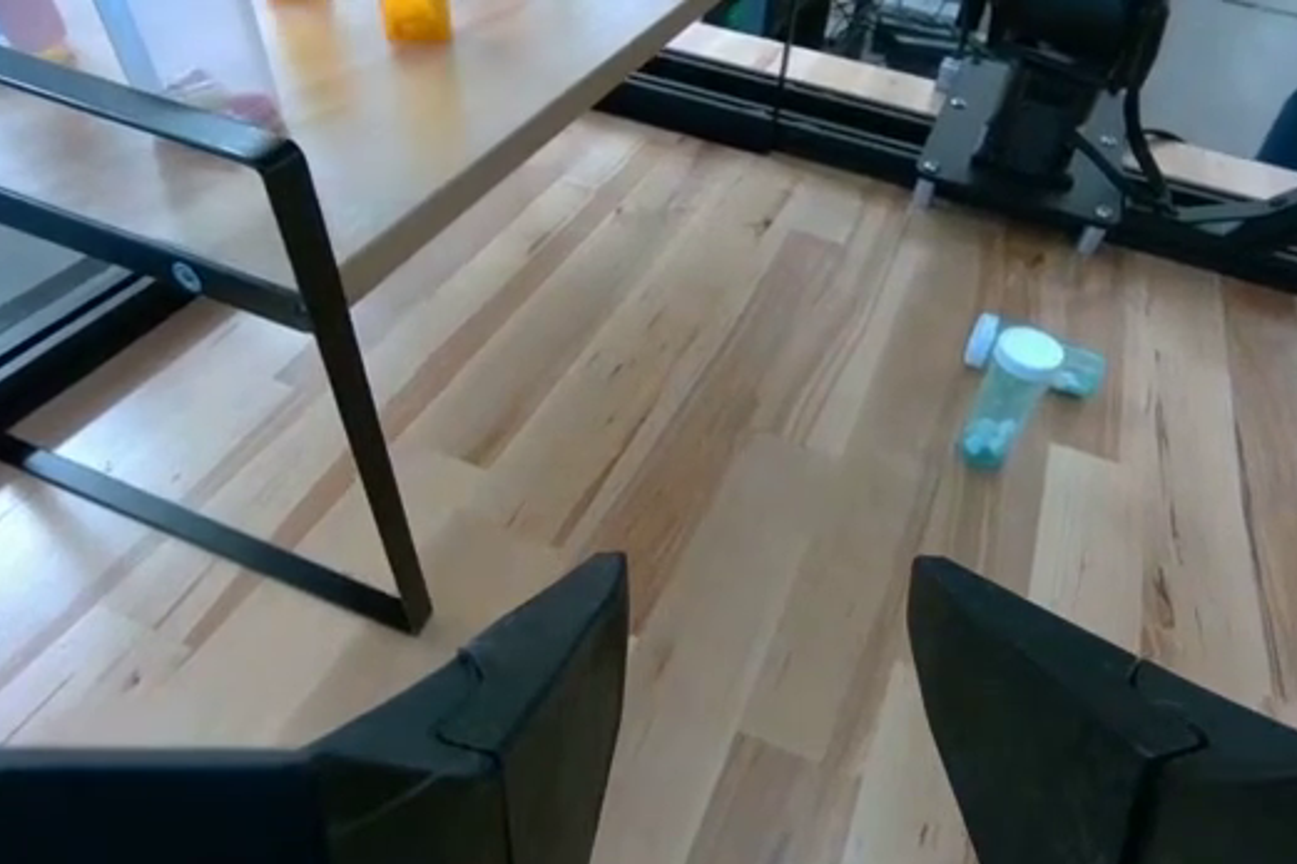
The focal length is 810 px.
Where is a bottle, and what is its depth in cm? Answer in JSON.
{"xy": [1029, 352], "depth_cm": 32.8}
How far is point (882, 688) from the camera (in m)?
0.287
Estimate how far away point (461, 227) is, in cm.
45.7
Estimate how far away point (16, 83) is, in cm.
16.3
